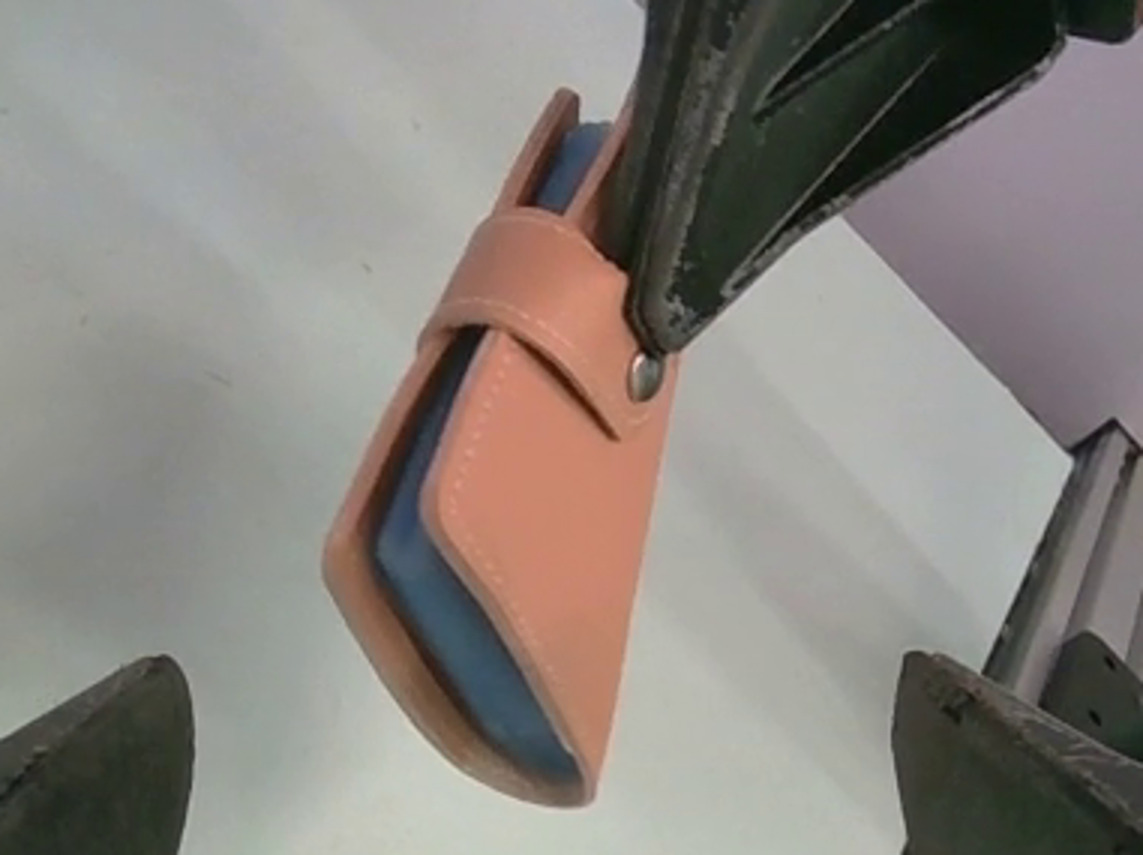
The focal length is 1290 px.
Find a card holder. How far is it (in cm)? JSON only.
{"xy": [553, 454], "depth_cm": 18.7}
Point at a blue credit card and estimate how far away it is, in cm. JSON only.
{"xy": [478, 625], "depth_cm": 17.9}
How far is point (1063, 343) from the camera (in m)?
0.656
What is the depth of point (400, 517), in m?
0.173
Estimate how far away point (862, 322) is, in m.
0.551
